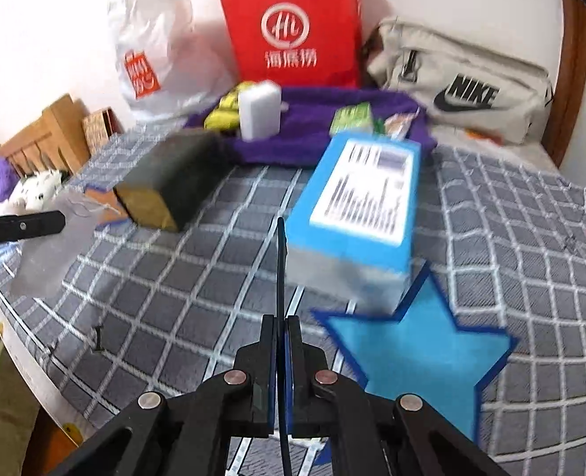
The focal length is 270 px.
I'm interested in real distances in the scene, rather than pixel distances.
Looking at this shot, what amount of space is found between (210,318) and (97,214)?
0.135 m

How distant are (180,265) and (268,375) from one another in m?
0.193

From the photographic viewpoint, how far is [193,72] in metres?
0.419

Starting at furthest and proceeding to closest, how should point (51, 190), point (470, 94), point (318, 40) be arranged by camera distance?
point (51, 190) > point (318, 40) > point (470, 94)

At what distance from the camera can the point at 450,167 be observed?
299 mm

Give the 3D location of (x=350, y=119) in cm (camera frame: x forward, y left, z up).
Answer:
(32.3, -7.4, 15.2)

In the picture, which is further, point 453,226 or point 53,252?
point 453,226

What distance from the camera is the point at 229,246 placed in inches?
9.90

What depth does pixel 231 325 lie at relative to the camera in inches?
7.80

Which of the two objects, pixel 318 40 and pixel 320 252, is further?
pixel 318 40

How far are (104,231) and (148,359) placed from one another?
0.649 feet

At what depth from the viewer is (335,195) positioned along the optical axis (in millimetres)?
199

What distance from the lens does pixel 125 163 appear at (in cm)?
41.1

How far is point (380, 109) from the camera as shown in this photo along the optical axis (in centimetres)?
40.3

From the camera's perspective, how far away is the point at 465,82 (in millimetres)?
325

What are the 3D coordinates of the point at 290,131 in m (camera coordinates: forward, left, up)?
(0.383, 0.002, 0.157)

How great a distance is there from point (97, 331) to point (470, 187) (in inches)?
16.69

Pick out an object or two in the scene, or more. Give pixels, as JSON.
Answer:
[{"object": "black watch strap", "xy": [281, 262]}]
